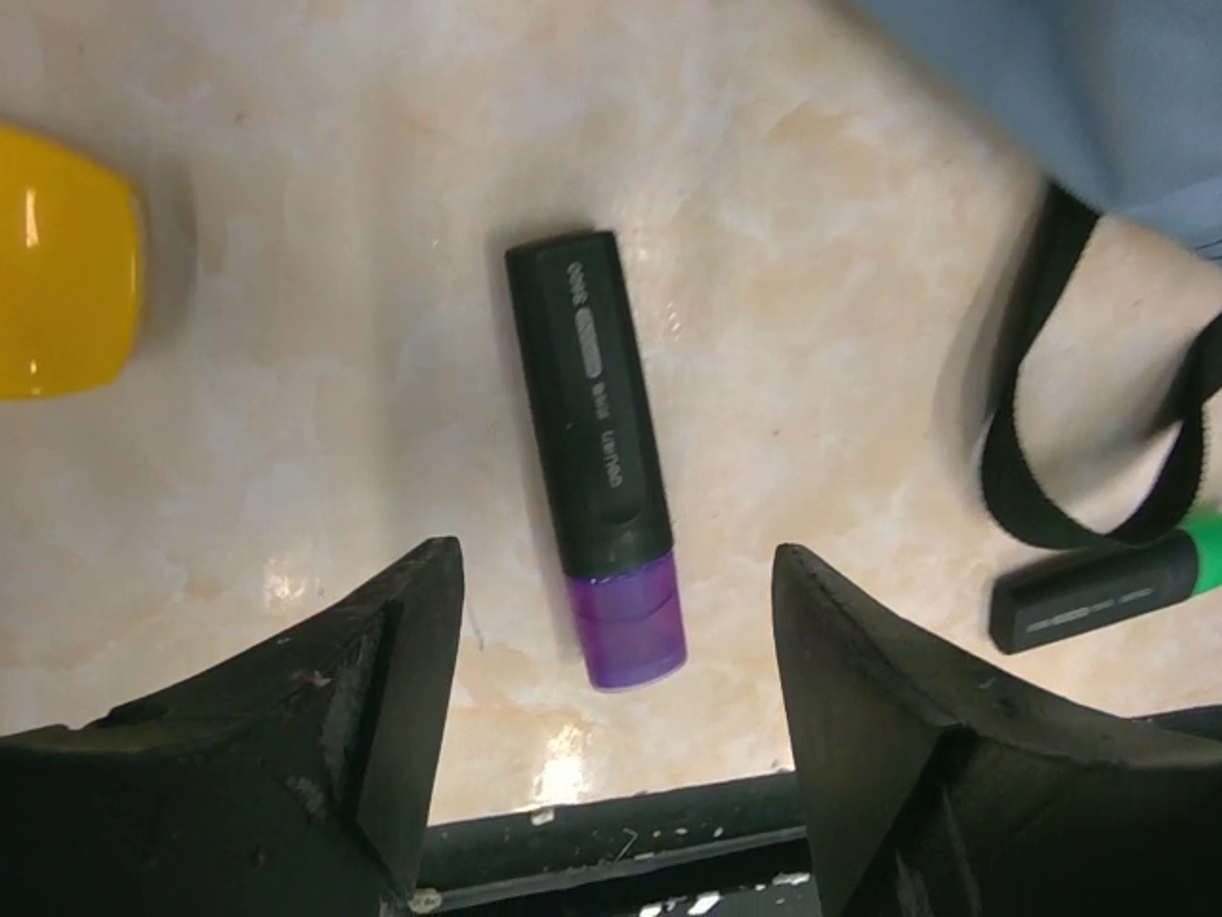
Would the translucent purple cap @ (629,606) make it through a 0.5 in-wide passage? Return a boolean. False
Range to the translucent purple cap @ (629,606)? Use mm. 190
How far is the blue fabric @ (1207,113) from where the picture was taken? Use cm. 14.6
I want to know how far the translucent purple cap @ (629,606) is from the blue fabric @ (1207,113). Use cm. 14.7
